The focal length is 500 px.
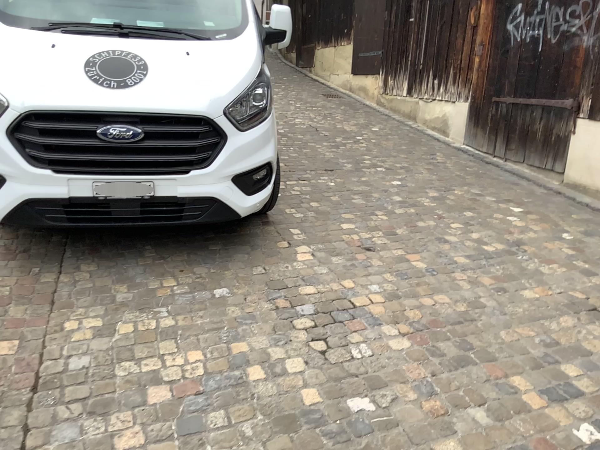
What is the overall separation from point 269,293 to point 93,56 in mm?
1602

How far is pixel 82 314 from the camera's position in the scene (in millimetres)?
2443

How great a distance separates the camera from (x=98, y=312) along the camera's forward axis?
8.10ft

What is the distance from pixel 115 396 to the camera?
6.35 ft

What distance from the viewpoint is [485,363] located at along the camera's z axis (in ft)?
7.24

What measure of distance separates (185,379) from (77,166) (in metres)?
1.33

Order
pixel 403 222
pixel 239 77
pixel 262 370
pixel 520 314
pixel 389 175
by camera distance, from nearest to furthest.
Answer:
pixel 262 370
pixel 520 314
pixel 239 77
pixel 403 222
pixel 389 175

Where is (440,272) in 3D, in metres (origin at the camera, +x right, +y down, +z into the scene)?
(0.89, 0.28, 3.04)

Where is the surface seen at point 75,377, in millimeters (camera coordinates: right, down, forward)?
(-893, 617, 2020)

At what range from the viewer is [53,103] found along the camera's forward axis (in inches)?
98.5

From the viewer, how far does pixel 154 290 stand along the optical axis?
8.82 feet

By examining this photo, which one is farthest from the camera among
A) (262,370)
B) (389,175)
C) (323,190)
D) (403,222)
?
(389,175)

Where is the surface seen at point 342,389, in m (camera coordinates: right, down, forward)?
(0.19, 0.66, 2.02)

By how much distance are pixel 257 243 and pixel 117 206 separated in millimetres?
917

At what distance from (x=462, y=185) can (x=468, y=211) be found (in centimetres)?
83

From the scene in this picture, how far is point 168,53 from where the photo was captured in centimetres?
287

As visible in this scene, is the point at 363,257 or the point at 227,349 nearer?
the point at 227,349

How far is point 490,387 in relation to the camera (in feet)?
6.76

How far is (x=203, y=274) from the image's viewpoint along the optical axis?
9.45ft

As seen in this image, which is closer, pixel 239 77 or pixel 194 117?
pixel 194 117

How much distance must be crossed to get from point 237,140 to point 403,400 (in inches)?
64.7

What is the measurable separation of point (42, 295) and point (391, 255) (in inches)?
80.8
